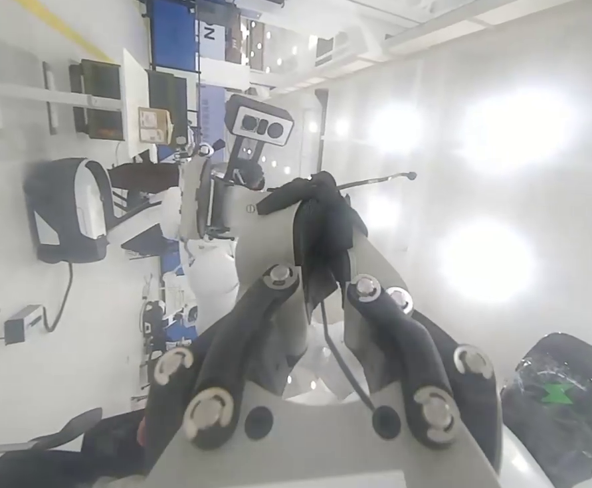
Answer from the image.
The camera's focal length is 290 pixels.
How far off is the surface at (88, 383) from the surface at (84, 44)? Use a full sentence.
The surface at (84, 44) and the surface at (88, 383) are 2989 millimeters apart.
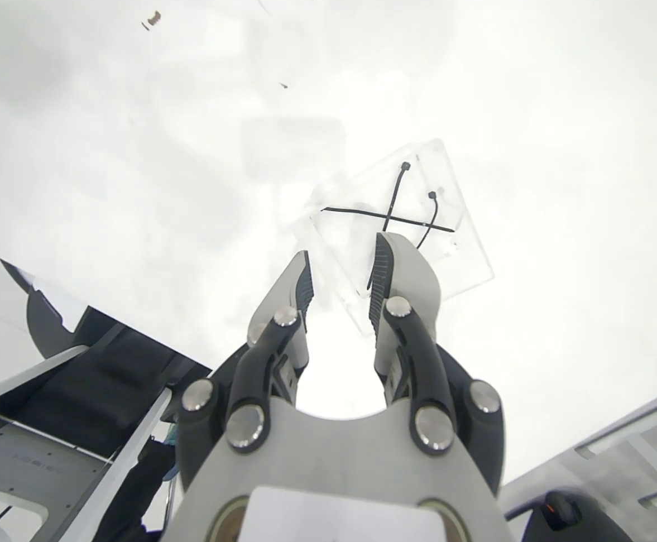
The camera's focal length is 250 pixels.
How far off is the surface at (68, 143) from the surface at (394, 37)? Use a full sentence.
The surface at (394, 37) and the surface at (68, 143) are 218 millimeters apart.
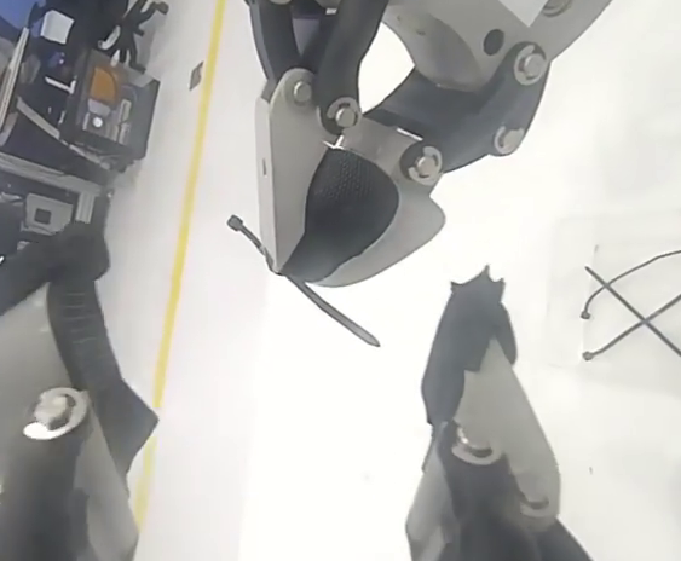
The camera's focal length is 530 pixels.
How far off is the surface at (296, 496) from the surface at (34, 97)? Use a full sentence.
The surface at (34, 97) and the surface at (296, 496) are 3224 millimeters apart.
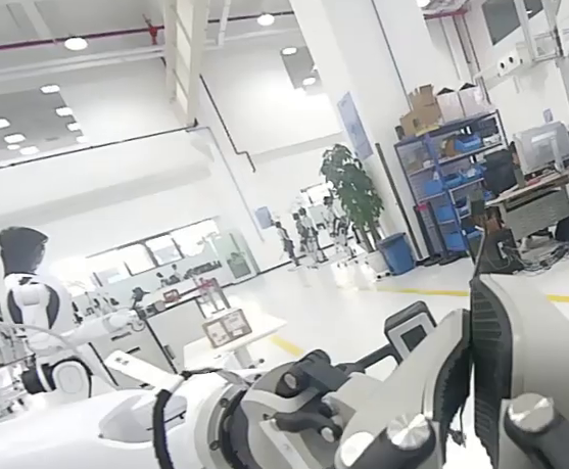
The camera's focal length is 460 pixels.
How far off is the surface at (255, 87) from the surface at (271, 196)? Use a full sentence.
The surface at (271, 196) and the surface at (255, 87) are 1529 millimeters apart.
